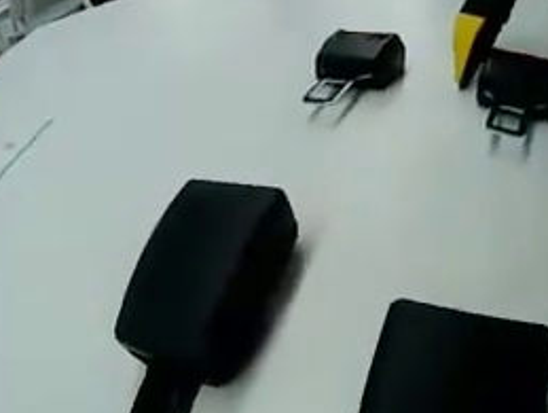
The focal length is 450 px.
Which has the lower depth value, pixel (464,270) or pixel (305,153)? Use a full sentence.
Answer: Of pixel (464,270) and pixel (305,153), the camera is closer to pixel (464,270).
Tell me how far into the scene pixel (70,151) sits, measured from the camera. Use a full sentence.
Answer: The distance from the camera to pixel (70,151) comes out to 321 mm.
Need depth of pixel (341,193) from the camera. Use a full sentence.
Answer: The camera is separated from pixel (341,193) by 215 mm.
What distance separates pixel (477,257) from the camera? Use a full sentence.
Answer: The z-distance from the camera to pixel (477,257) is 169 mm.
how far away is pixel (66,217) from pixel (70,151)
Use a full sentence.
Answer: The distance of pixel (70,151) from pixel (66,217) is about 84 mm.
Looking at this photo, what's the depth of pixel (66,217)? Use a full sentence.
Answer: The estimated depth of pixel (66,217) from the camera is 258 mm.
